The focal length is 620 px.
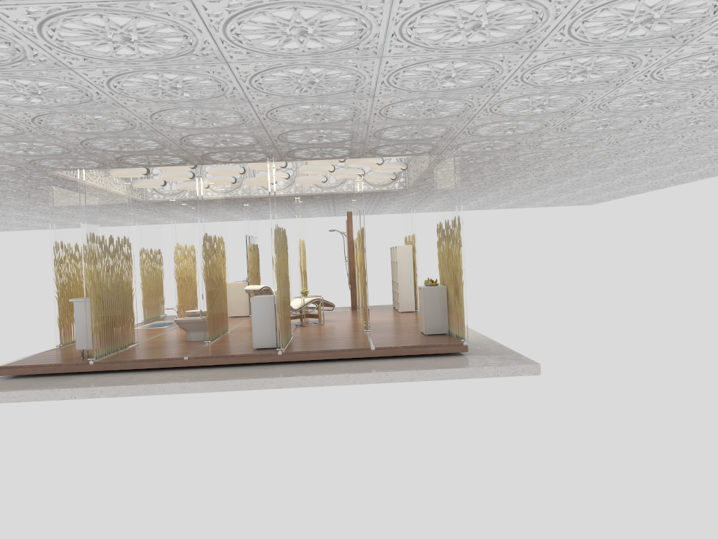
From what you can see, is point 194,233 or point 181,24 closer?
point 181,24

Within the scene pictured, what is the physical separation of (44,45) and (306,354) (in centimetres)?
499

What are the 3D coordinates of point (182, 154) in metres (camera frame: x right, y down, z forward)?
(-2.49, -1.63, 8.77)

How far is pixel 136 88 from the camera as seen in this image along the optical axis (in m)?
5.55

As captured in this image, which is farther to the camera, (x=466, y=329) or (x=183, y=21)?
(x=466, y=329)

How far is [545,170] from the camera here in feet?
40.3

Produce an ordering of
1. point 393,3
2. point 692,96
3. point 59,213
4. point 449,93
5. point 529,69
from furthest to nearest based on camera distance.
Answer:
point 59,213 → point 692,96 → point 449,93 → point 529,69 → point 393,3

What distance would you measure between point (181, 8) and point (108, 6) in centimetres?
44

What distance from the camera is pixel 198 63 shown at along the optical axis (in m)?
4.95

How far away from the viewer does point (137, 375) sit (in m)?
7.97

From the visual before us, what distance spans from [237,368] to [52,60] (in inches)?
179

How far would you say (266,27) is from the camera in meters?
4.27

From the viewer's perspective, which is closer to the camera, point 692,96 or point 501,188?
point 692,96

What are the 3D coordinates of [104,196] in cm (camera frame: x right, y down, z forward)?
(-364, -104, 890)

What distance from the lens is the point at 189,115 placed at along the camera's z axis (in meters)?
6.59

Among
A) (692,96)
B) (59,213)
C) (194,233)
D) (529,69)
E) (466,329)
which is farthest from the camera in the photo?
(194,233)

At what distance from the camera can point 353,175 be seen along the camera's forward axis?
13.5 meters

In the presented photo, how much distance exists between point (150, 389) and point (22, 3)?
4712 mm

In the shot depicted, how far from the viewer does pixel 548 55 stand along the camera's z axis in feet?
16.9

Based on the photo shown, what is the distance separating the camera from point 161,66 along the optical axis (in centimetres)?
497

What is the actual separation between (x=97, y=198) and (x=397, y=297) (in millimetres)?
7460

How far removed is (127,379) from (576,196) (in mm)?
14545

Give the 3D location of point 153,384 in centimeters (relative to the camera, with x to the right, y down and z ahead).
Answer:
(-241, 135, 732)
